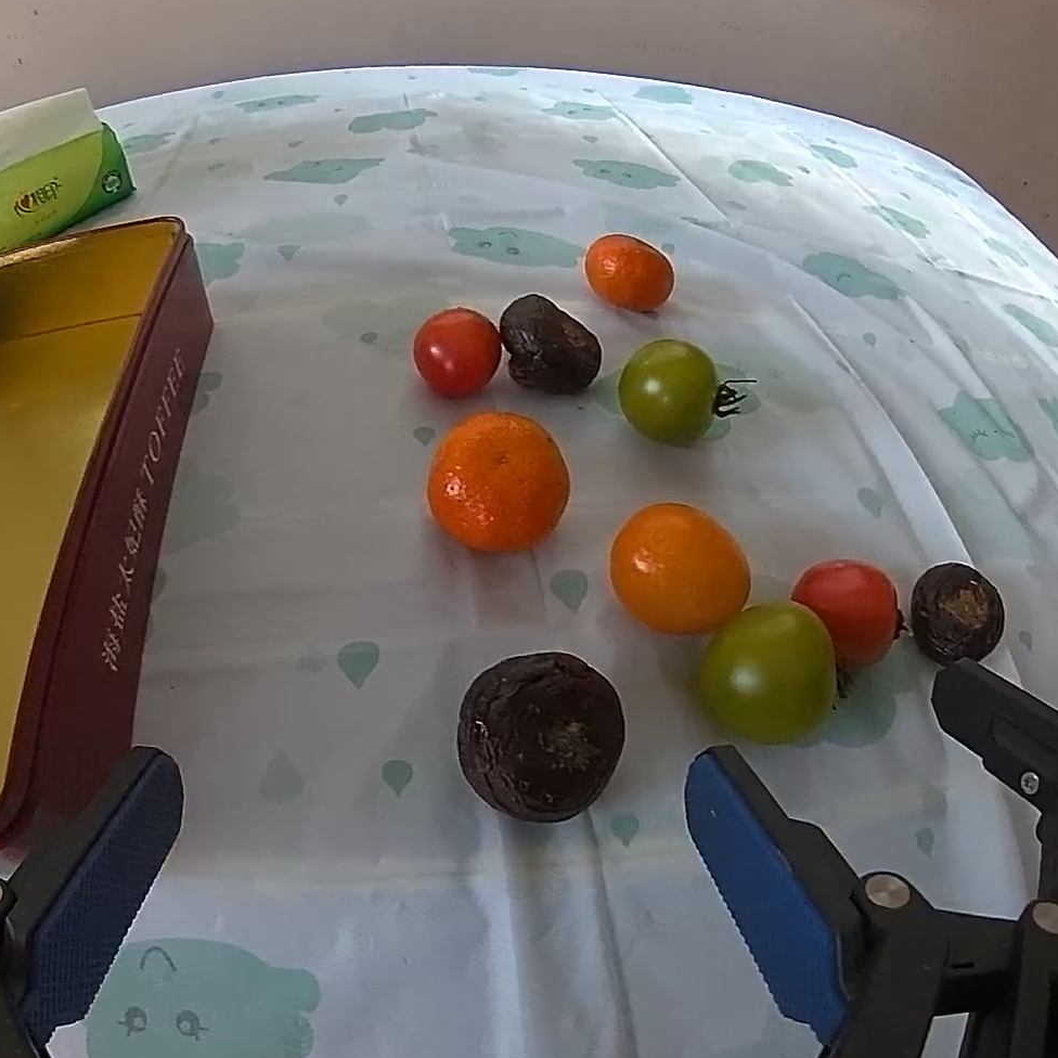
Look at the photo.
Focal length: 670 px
[request] How wide does the red tomato at (454, 351) measure?
[reply] 1.2 in.
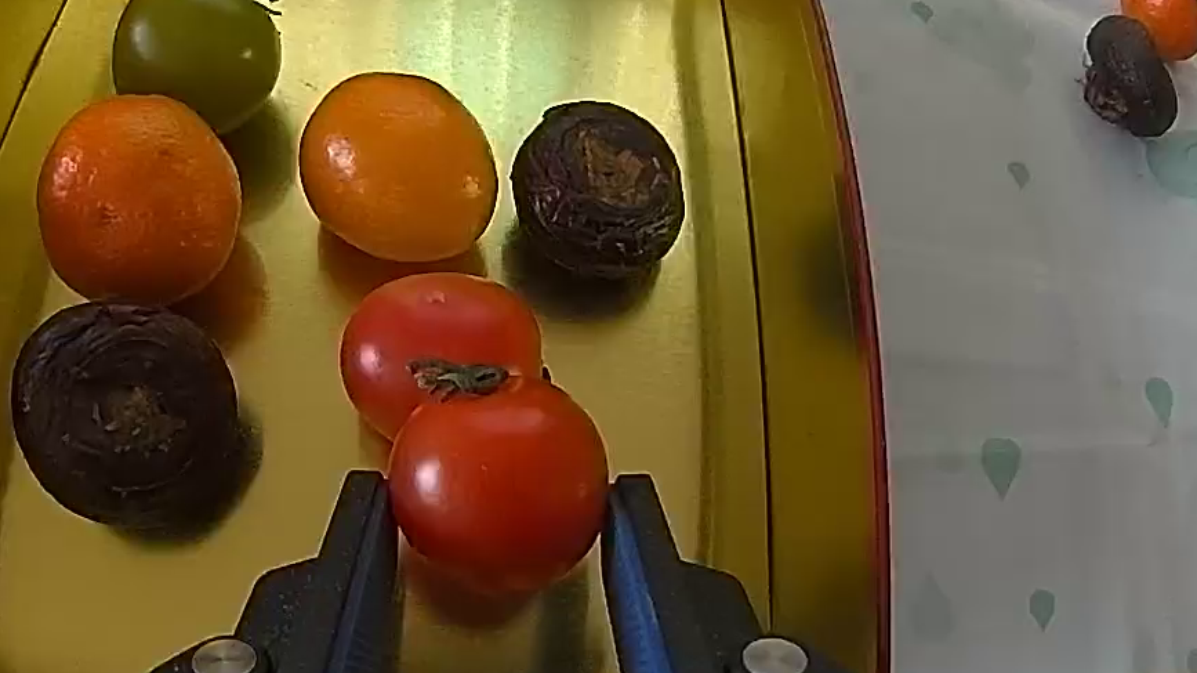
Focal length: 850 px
[request] How wide does the dark fruit at (592, 174) measure?
[reply] 1.3 in.
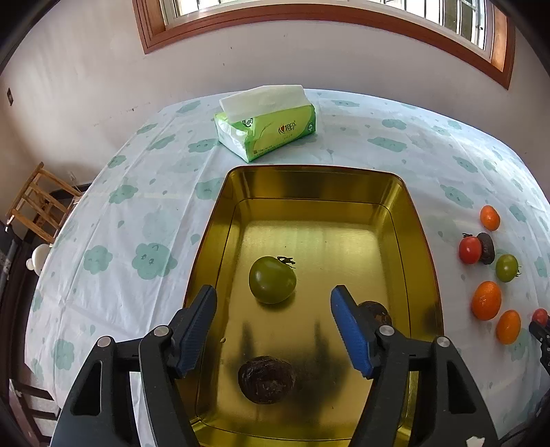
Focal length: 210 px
[request] How wide does the green tomato at (272, 281) measure?
[reply] 1.4 in.
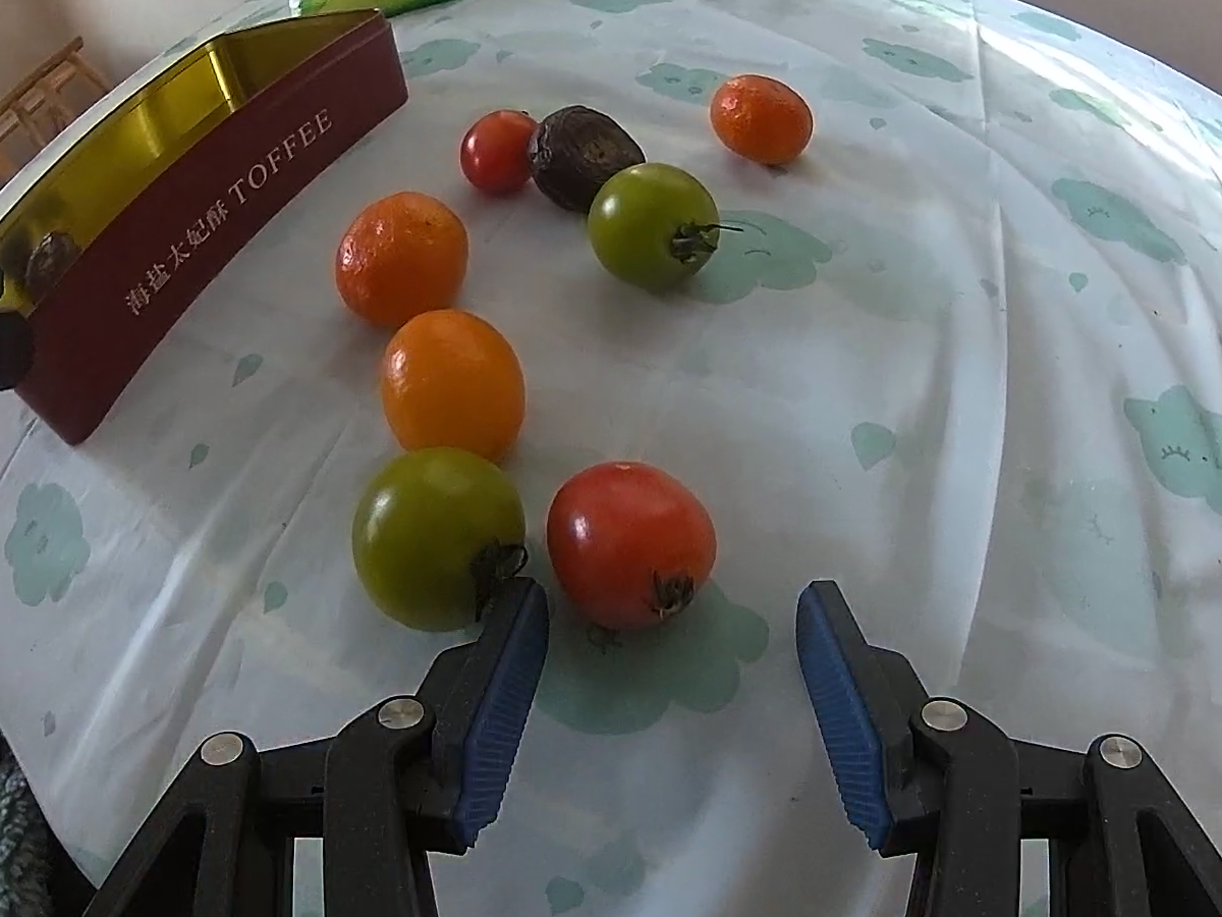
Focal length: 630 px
[request] How wide does the small red tomato at (628, 538) measure?
[reply] 1.2 in.
